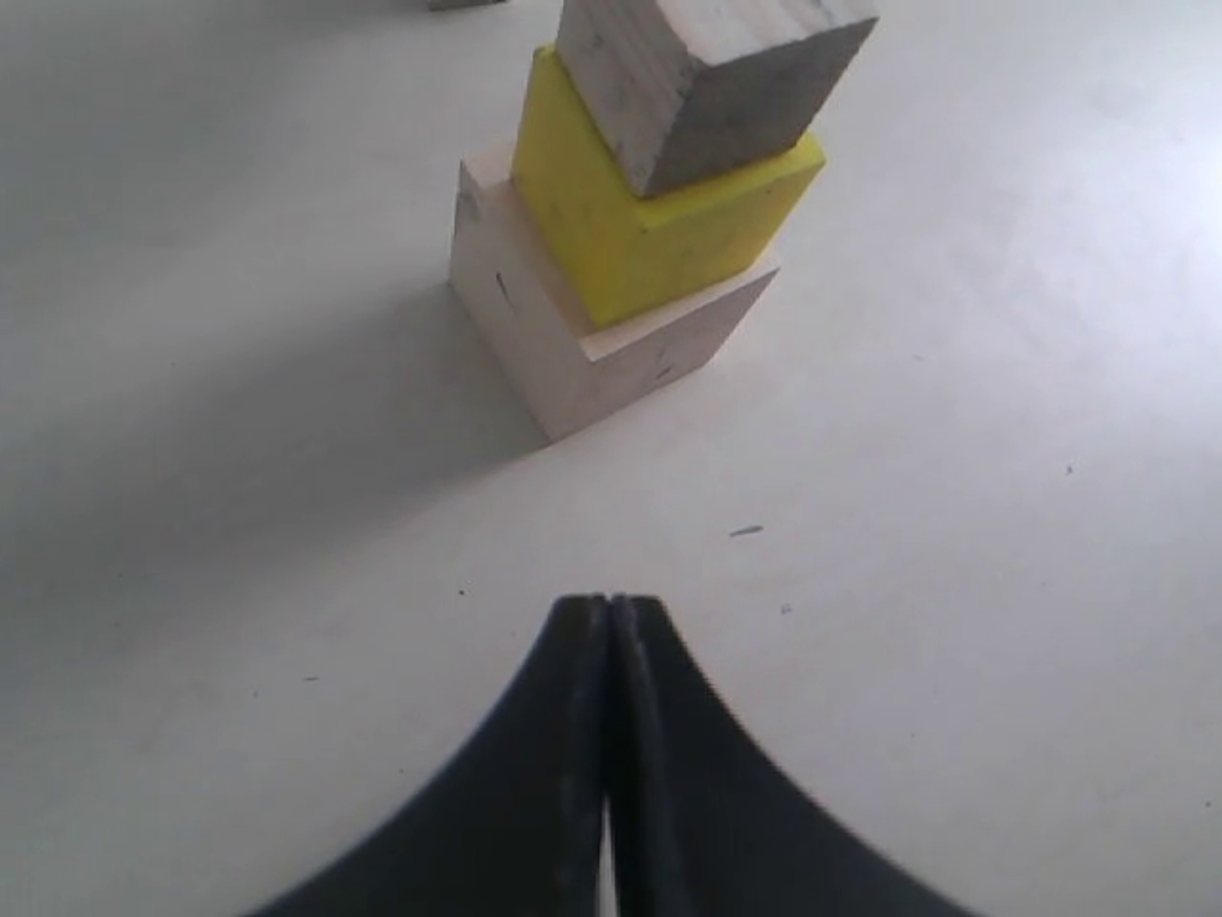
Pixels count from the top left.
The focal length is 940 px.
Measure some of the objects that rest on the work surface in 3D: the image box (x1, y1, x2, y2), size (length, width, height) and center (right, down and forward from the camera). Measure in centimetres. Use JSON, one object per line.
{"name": "light wooden block", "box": [451, 145, 779, 439], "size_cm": [10.6, 5.7, 8.3], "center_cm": [-1.2, -4.4, 33.0]}

